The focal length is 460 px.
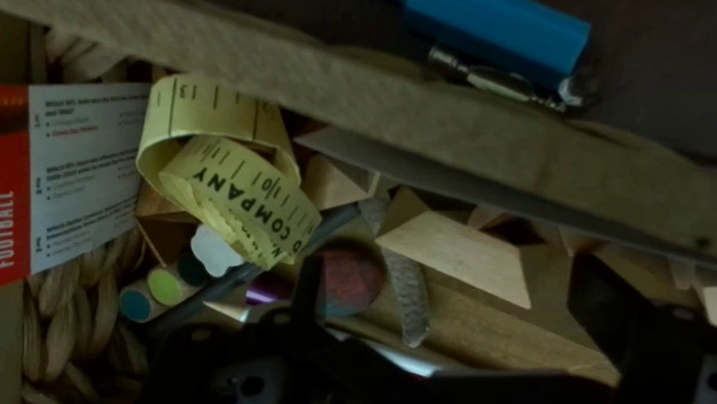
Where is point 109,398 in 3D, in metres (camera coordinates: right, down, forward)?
(-0.103, 0.081, 0.189)

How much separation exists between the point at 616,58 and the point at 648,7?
1.9 cm

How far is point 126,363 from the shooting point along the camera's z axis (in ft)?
0.663

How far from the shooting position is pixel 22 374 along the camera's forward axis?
165 mm

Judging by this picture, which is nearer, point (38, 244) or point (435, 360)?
point (38, 244)

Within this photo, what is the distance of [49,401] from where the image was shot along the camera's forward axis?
0.547 feet

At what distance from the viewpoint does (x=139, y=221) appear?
0.601 ft

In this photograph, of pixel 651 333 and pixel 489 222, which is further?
pixel 489 222

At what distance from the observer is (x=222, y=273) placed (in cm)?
18.8

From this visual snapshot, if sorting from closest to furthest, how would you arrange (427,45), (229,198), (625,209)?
(625,209) < (229,198) < (427,45)

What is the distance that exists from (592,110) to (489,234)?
63mm

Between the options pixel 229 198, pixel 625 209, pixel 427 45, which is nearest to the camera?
pixel 625 209

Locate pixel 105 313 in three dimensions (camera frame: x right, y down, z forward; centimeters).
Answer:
(-10.4, 4.6, 18.8)

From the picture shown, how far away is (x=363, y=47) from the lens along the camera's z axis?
0.601 ft

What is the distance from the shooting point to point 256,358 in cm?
11.0

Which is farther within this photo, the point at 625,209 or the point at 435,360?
the point at 435,360

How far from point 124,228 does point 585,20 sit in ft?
0.629

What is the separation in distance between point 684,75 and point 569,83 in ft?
0.140

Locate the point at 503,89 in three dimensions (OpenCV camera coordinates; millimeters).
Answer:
(53, -41, 165)

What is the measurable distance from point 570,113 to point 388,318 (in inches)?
4.45

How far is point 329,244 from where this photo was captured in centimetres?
19.6

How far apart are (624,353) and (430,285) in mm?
83

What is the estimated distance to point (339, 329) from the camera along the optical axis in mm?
205
